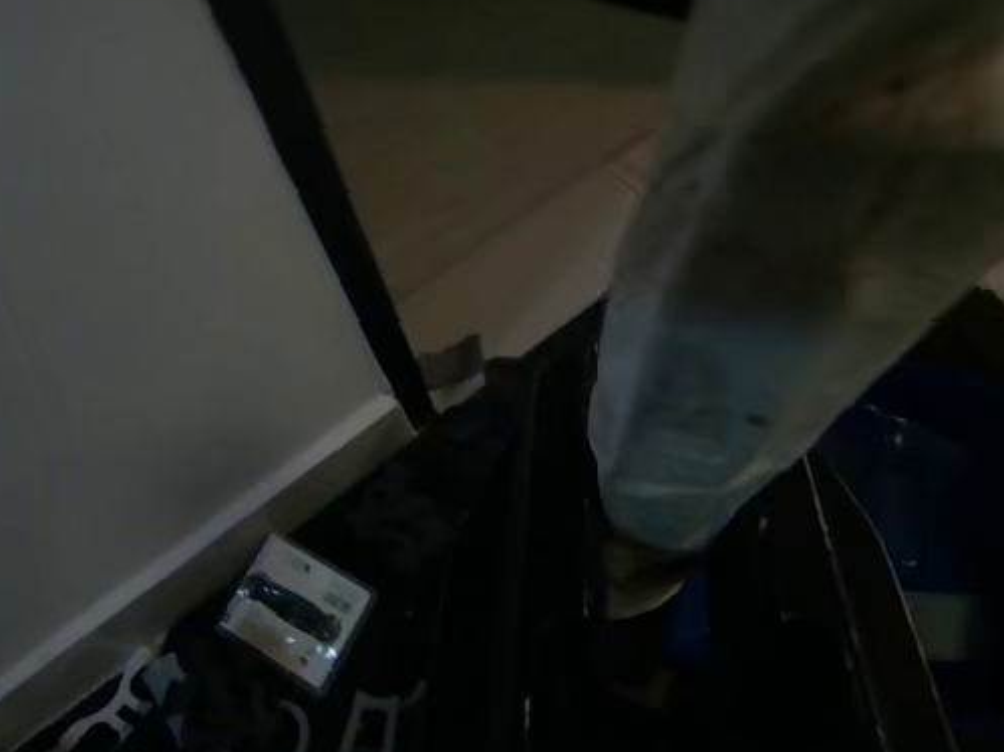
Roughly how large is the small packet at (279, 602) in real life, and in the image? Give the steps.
Physical size: about 10.0 cm
Opposite edges: (241, 580), (348, 644)
Size in the image = sqrt((348 - 241)^2 + (644 - 580)^2) = 125 px
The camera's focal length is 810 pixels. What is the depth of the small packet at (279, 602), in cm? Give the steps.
Distance = focal length * physical size / size in the image = 810 * 10.0 / 125 = 64.8 cm
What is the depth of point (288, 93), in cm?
43.1
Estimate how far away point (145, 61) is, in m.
0.36
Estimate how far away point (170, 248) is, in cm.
43.4
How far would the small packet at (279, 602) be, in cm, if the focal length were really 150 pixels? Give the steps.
Distance = focal length * physical size / size in the image = 150 * 10.0 / 125 = 12.0 cm
